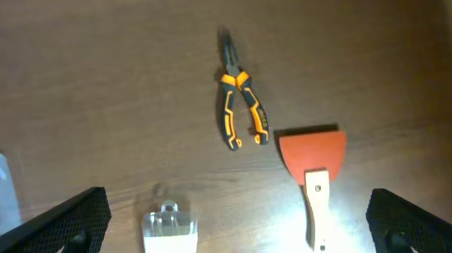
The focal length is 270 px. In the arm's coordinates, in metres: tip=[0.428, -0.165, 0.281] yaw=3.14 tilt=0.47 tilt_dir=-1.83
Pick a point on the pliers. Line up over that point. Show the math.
Pliers: pixel (234, 79)
Spot straight below the gripper: (210, 132)
Error right in the picture ≈ 0.032 m
Error up in the picture ≈ 0.073 m
Picture right, in the arm's axes = (cos(yaw), sin(yaw)) = (cos(3.14), sin(3.14)) = (-1.000, 0.002)
Picture up, in the arm's axes = (-sin(yaw), cos(yaw)) = (-0.002, -1.000)
Move = error right × picture right + error up × picture up = 0.032 × (-1.000, 0.002) + 0.073 × (-0.002, -1.000) = (-0.032, -0.073) m
Target = tip + move = (0.428, -0.165) + (-0.032, -0.073) = (0.396, -0.238) m
Length of the move = √((-0.032)² + (-0.073)²) = 0.080 m
Lined up already (within 0.02 m)? 0.080 ≥ 0.02, so no
